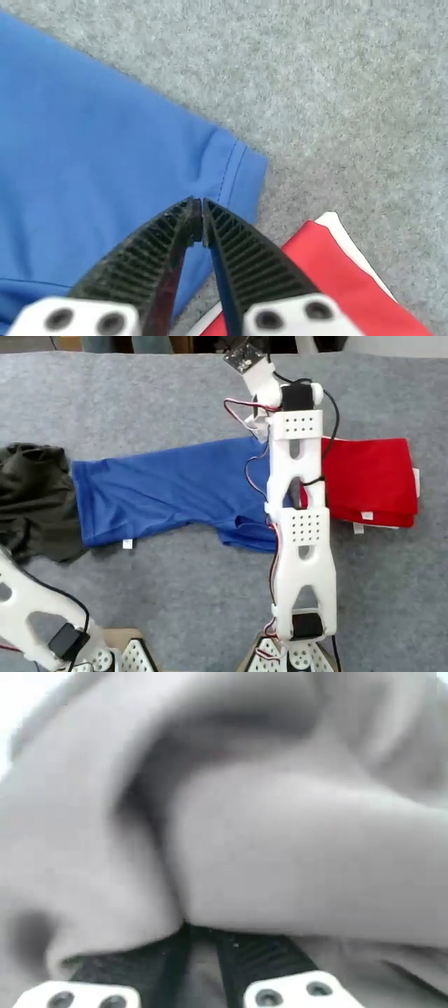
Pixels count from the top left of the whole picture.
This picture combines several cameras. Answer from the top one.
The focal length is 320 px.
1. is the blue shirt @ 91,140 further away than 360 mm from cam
No.
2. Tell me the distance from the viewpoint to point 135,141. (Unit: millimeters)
It's roughly 197 mm from the lens.
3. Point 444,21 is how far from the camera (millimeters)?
The camera is 232 mm from point 444,21.
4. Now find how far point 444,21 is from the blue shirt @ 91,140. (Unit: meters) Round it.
Straight line: 0.26 m.
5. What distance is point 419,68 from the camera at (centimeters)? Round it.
Its depth is about 23 cm.
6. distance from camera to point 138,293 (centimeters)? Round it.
8 cm.
